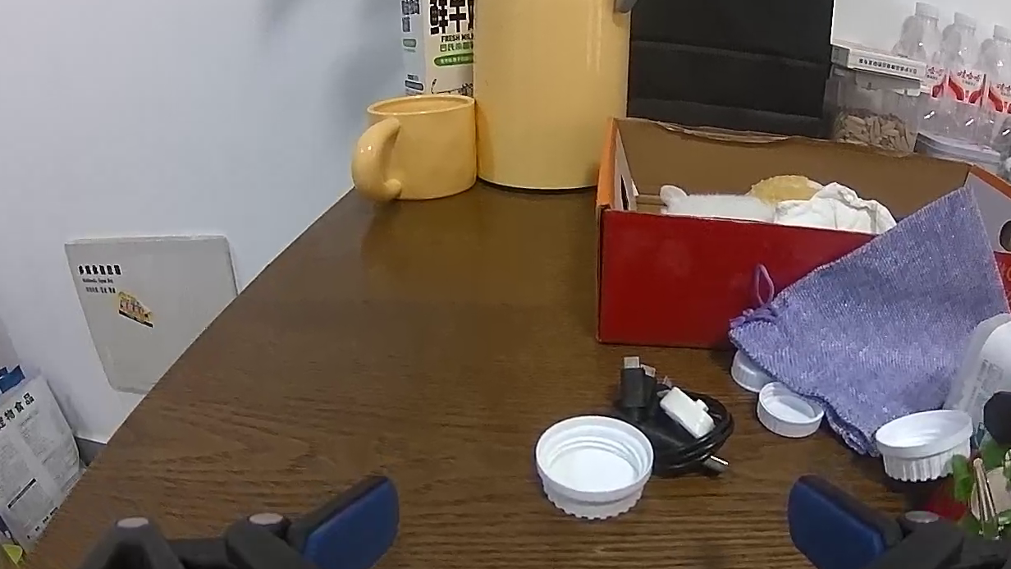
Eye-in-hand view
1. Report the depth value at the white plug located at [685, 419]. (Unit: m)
0.225
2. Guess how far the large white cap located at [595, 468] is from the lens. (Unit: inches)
8.2
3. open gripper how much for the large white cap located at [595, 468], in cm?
4.2
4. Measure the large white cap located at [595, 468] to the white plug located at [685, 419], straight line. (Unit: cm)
4.0
